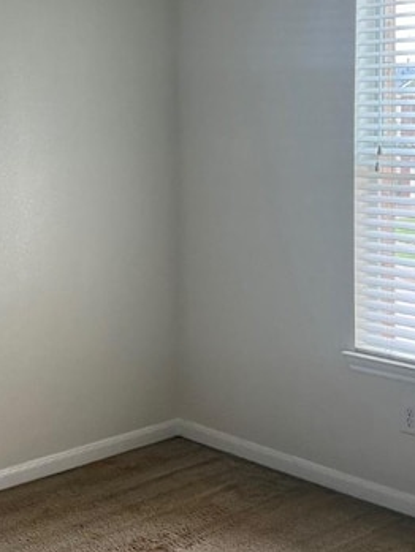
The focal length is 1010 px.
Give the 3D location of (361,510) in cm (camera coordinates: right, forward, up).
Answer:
(57, 395, -88)

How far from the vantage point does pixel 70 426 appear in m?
4.35

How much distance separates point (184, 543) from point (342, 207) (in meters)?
1.39

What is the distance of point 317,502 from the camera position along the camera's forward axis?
13.2 ft

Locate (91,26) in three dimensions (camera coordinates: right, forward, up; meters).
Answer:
(-0.49, 4.17, 1.06)

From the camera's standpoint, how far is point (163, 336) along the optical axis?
15.4 feet

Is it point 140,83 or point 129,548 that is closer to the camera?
point 129,548

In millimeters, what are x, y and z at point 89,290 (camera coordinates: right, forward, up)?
(-510, 4329, -61)

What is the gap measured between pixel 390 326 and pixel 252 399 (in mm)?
801

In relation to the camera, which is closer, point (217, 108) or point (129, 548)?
point (129, 548)

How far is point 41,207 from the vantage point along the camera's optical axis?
4.11 metres

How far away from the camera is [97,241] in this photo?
433 centimetres

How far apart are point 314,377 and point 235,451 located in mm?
589

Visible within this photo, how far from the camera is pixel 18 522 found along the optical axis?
148 inches

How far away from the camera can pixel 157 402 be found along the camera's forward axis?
4.70 meters

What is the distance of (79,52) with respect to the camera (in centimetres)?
415

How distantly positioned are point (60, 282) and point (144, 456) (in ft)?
2.90

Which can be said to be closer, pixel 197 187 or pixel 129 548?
pixel 129 548

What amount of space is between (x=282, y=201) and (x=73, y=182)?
0.88 m

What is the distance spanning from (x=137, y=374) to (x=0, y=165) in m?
1.21

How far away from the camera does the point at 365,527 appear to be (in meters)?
3.79
